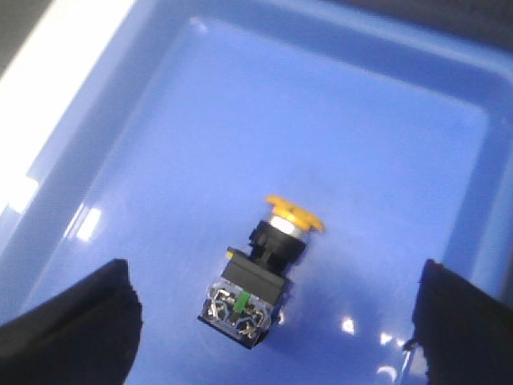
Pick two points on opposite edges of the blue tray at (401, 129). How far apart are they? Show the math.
Physical size ≈ 25.3 cm
Edge pixels: (35, 163), (497, 292)
Size in the image = √((497 − 35)² + (292 − 163)²) = 480 px
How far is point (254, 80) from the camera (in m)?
0.30
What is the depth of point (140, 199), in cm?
28.1
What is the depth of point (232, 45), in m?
0.31
